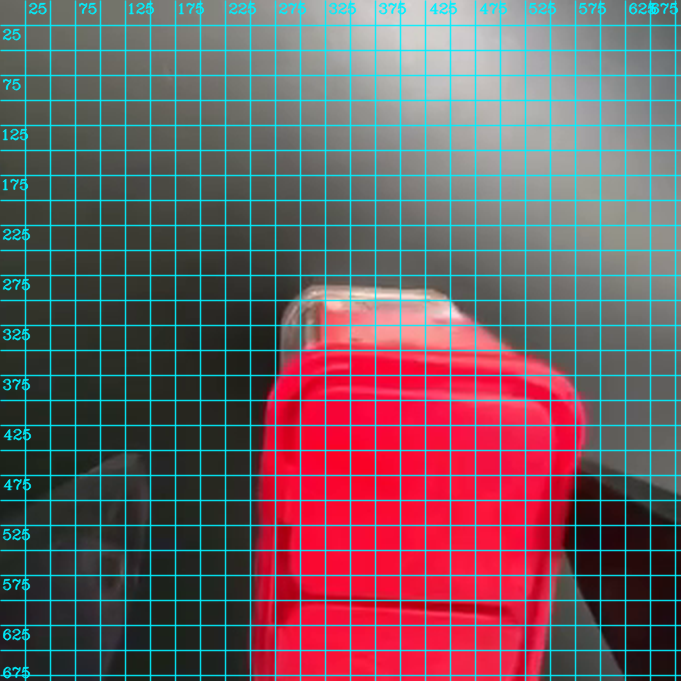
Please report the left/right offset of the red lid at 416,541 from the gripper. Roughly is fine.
Right by 7 millimeters
